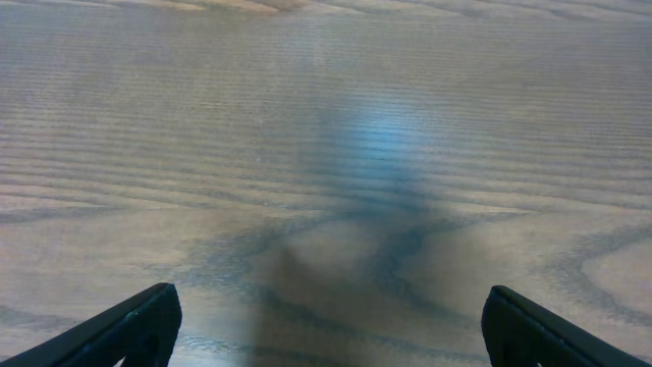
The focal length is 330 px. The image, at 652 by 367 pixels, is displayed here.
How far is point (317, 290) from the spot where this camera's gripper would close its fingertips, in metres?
0.093

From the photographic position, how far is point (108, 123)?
227mm

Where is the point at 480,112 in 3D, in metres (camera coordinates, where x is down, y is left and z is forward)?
(-0.052, -0.110, 0.238)

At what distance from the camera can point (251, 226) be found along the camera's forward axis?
199 millimetres

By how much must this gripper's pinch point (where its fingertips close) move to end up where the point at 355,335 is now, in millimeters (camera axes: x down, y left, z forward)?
(47, -15, 80)

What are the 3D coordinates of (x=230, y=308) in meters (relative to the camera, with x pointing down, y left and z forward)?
(0.068, 0.053, 0.180)

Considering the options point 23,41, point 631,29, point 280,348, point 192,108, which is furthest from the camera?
point 631,29

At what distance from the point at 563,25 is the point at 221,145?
0.986ft

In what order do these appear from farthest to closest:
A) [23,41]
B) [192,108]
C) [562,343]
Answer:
[23,41], [192,108], [562,343]

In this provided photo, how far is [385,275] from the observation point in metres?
0.189

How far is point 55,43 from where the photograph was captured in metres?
0.257

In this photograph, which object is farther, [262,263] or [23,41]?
[23,41]

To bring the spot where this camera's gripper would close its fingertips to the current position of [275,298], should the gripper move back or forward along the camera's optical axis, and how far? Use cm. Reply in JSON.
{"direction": "forward", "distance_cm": 8.7}

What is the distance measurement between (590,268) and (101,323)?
0.238m

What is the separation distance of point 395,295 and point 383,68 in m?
0.165

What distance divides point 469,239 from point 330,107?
12.7 cm

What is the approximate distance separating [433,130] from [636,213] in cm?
13.6

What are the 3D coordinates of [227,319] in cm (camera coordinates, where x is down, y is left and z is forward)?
(7.3, 5.4, 17.7)

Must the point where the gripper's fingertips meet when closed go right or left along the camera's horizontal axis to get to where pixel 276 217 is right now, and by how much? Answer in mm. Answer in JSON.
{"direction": "left", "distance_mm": 30}

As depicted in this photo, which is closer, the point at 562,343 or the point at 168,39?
the point at 562,343

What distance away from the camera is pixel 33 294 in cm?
18.0

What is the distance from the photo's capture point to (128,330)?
0.073m

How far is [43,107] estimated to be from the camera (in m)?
0.231

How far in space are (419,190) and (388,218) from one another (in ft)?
0.094

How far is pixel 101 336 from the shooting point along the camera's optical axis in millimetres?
65

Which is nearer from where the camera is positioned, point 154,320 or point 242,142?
point 154,320

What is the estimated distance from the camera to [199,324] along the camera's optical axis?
0.577 feet
